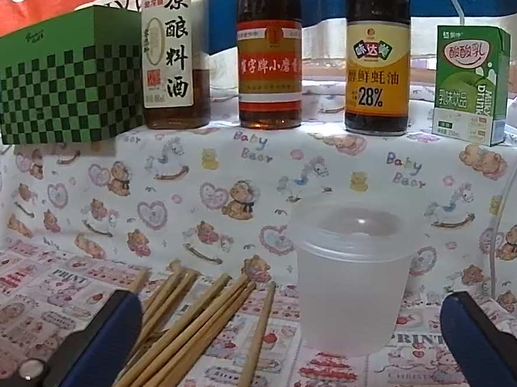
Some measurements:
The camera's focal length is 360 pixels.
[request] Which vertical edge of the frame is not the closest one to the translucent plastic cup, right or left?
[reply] Left.
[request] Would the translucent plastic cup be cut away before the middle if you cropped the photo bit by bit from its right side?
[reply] Yes.
